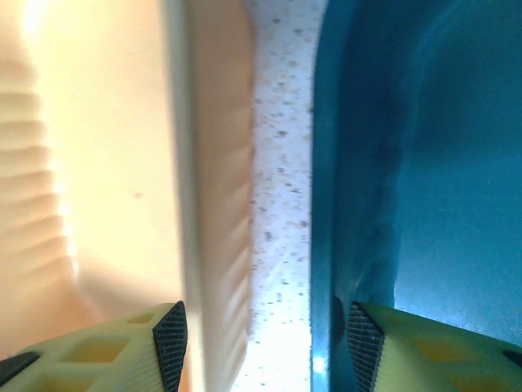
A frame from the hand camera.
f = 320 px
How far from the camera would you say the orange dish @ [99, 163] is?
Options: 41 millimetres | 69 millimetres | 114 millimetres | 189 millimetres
189 millimetres
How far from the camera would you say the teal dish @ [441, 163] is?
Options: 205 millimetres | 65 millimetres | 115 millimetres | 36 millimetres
115 millimetres
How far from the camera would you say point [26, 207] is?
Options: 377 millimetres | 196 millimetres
196 millimetres
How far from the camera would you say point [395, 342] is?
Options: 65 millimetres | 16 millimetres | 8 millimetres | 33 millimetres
65 millimetres
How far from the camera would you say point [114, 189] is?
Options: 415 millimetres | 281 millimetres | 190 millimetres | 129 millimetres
190 millimetres
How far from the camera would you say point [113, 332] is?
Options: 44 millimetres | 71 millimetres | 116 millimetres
71 millimetres
